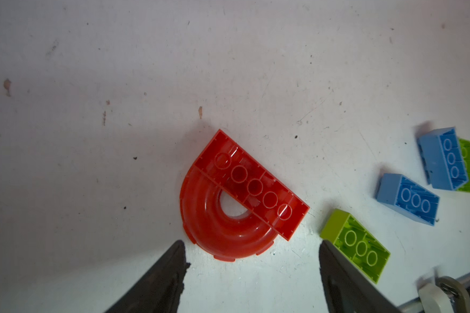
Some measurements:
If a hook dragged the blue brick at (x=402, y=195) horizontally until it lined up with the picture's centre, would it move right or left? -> left
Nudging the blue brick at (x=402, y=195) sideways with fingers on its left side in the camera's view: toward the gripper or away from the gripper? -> away from the gripper
